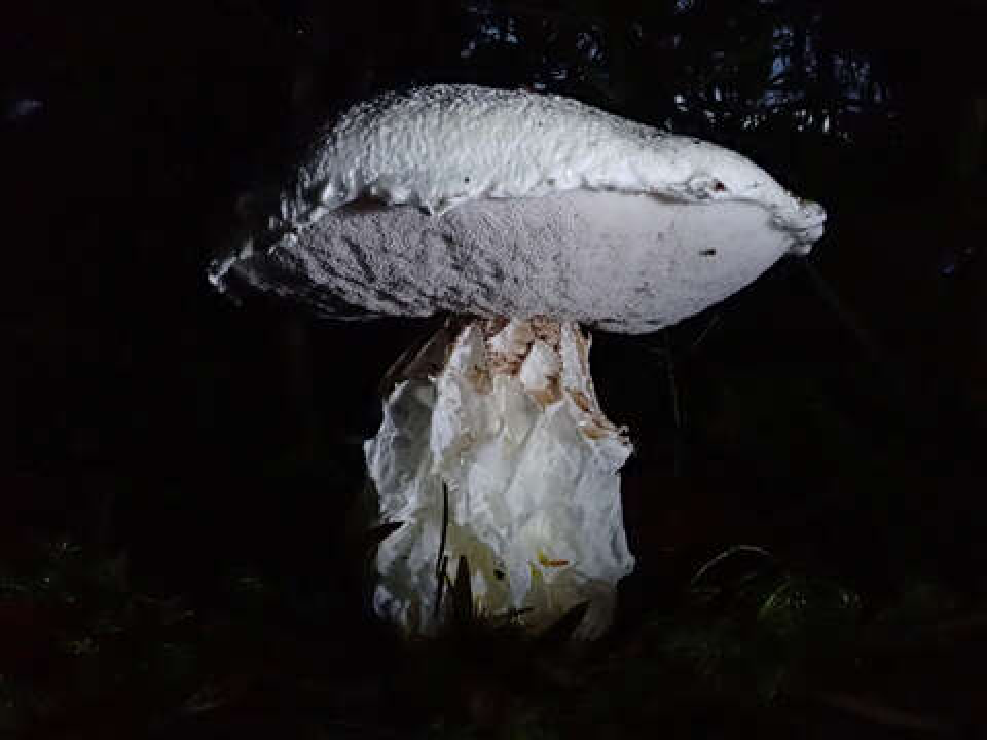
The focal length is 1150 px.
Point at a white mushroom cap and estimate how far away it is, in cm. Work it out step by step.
Pixel: (519, 216)
Edge pixels: (264, 212), (823, 220)
Span in the image = √((823 - 264)² + (220 - 212)²) = 559 px
Real span ≈ 12.9 cm
Depth = focal length × real span / span in the image = 1150 × 12.9 / 559 = 26.5 cm
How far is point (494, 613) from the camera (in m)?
0.295
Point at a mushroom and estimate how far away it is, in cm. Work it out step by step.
Pixel: (515, 319)
Edge pixels: (478, 607), (535, 93)
Span in the image = √((535 - 478)² + (607 - 93)²) = 517 px
Real span ≈ 13.2 cm
Depth = focal length × real span / span in the image = 1150 × 13.2 / 517 = 29.4 cm
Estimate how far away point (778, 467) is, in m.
0.395
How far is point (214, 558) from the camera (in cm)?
35.6
